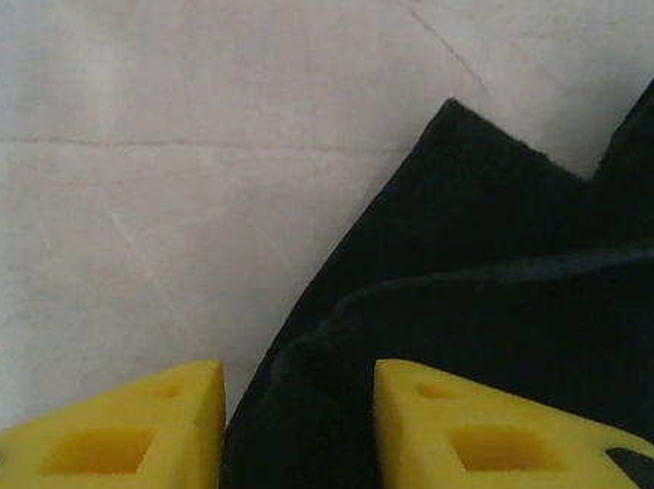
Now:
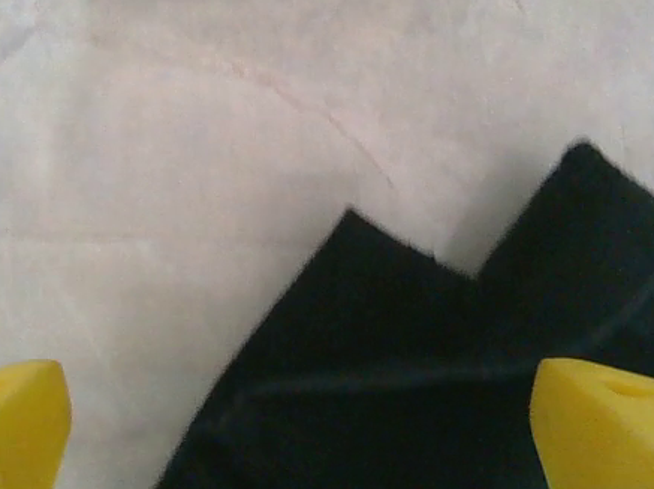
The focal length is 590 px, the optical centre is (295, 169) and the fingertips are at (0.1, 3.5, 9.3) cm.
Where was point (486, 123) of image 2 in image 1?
[582, 22]
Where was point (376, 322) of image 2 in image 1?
[486, 224]
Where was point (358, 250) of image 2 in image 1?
[463, 143]
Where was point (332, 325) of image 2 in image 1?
[436, 228]
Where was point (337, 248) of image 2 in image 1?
[439, 142]
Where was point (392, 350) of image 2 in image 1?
[506, 255]
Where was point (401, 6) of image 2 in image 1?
out of view
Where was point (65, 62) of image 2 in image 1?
out of view
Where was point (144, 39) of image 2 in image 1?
out of view
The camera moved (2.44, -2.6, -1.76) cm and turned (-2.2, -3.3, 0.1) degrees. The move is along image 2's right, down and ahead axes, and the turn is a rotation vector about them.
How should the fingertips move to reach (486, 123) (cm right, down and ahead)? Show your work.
Match in image 1: (582, 22)
Lens distortion: small
With the camera's turn undone = (582, 22) rotated by (2.2, 3.3, -0.1) degrees = (628, -8)
Parallax in x = 628 - 486 = 142 px
Pixels from centre = 628 - 295 = 333 px
Depth = (focal length · move right - pixels from centre · move ahead) / parallax = (590 · 2.44 - 333 · (-1.76)) / 142 = (1439.6 - (-586.08)) / 142 = 2025.68 / 142 = 14.3 cm
Right of the camera = (x - centre x) · depth / focal length = (486 - 295) · 14.3 / 590 = 4.6 cm
Down from the camera = (y - centre y) · depth / focal length = (123 - 169) · 14.3 / 590 = -1.1 cm
From the fingertips = (right, down, depth) - fingertips = (4.6, -1.1, 14.3) - (0.1, 3.5, 9.3) = (4.5, -4.6, 5.0) cm
Is that point where the fingertips would close? no
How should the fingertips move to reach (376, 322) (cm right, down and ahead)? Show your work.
Match in image 1: (486, 224)
Lens distortion: small
With the camera's turn undone = (486, 224) rotated by (2.2, 3.3, -0.1) degrees = (524, 202)
Parallax in x = 524 - 376 = 148 px
Pixels from centre = 524 - 295 = 229 px
Depth = (focal length · move right - pixels from centre · move ahead) / parallax = (590 · 2.44 - 229 · (-1.76)) / 148 = (1439.6 - (-403.04)) / 148 = 1842.64 / 148 = 12.5 cm
Right of the camera = (x - centre x) · depth / focal length = (376 - 295) · 12.5 / 590 = 1.7 cm
Down from the camera = (y - centre y) · depth / focal length = (322 - 169) · 12.5 / 590 = 3.2 cm
From the fingertips = (right, down, depth) - fingertips = (1.7, 3.2, 12.5) - (0.1, 3.5, 9.3) = (1.6, -0.3, 3.2) cm
Is that point where the fingertips would close? no
